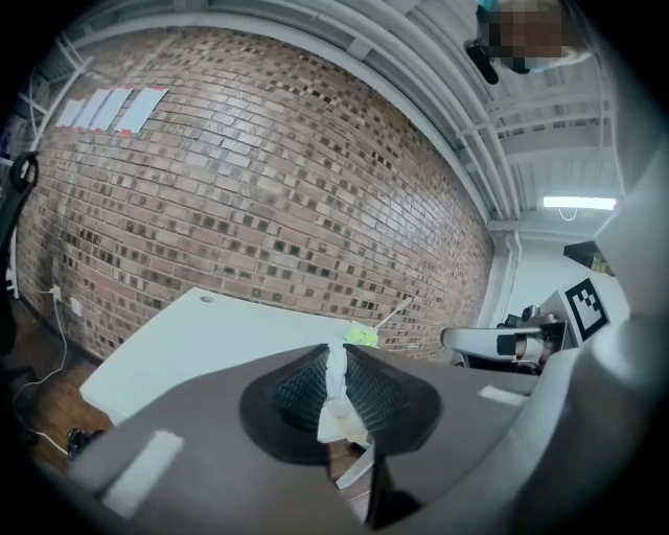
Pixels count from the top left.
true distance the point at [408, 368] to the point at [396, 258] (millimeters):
1027
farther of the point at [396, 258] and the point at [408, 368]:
point at [396, 258]
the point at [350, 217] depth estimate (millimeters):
826
